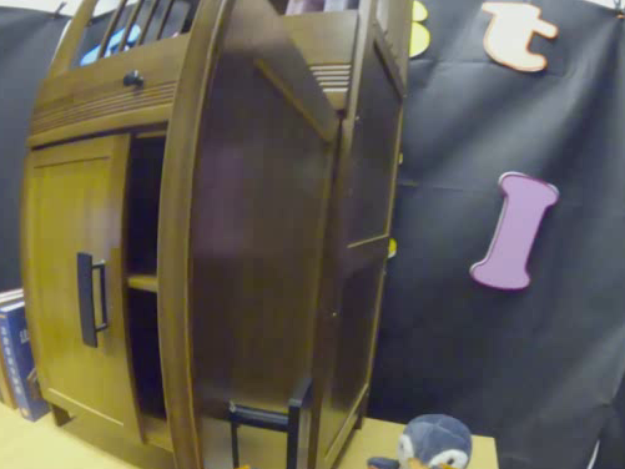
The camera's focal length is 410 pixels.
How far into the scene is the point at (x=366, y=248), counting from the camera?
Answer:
Depth: 50.6 cm.
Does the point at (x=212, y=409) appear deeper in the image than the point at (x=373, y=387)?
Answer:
No
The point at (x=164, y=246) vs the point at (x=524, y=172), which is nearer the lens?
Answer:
It looks like the point at (x=164, y=246) is nearer.
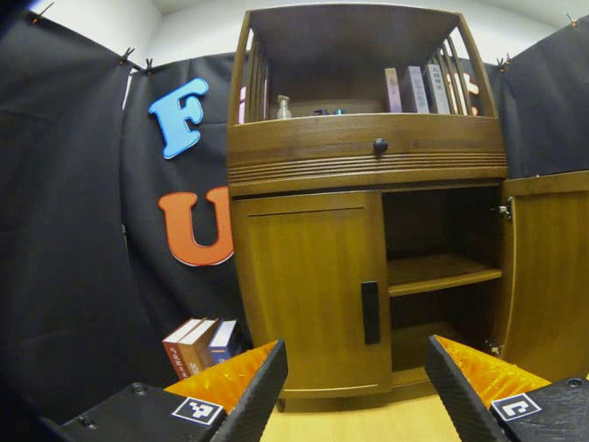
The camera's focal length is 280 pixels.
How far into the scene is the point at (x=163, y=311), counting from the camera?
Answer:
Depth: 94.5 cm.
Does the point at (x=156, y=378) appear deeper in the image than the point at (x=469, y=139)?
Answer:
Yes
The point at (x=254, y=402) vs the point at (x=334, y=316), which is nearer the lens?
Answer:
It looks like the point at (x=254, y=402) is nearer.
